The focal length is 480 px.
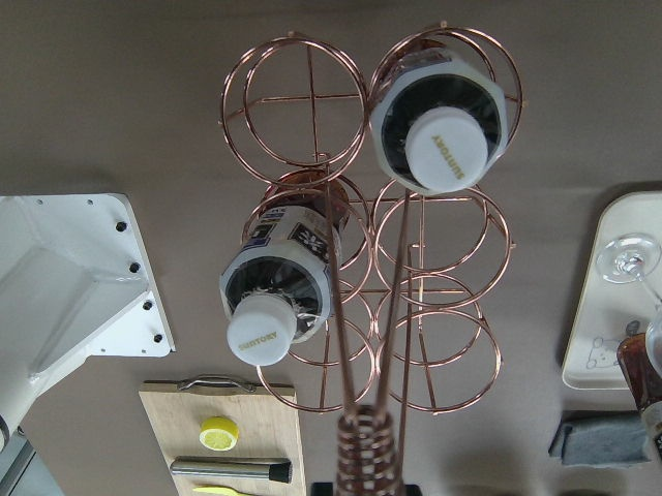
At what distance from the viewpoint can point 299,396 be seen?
715 mm

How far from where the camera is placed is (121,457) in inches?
32.54

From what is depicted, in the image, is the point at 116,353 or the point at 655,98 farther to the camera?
the point at 116,353

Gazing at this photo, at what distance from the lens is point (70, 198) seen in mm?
525

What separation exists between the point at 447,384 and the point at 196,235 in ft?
1.331

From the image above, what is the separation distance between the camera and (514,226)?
0.532 m

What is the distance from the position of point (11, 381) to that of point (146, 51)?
32.0 centimetres

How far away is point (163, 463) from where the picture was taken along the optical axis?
2.726 ft

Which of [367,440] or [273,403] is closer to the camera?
[367,440]

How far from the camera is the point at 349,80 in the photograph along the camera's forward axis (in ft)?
1.476

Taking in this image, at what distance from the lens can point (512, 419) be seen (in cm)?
71.9

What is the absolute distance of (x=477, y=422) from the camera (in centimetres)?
72.9

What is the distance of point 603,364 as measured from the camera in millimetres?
643

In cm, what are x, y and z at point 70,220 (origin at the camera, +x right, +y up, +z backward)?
(-29.3, 3.4, -54.0)

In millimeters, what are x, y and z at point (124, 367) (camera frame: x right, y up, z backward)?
(-299, -169, -696)

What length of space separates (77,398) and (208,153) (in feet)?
1.591

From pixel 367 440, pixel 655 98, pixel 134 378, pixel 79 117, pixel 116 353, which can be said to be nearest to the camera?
pixel 367 440

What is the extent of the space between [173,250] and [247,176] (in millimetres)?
141

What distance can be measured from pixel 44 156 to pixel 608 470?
3.033 feet

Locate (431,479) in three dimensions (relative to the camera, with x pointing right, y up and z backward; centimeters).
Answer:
(17.2, -39.4, -82.5)

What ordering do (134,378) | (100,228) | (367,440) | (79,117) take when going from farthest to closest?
(134,378) > (100,228) > (79,117) > (367,440)

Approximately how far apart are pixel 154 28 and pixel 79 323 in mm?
303
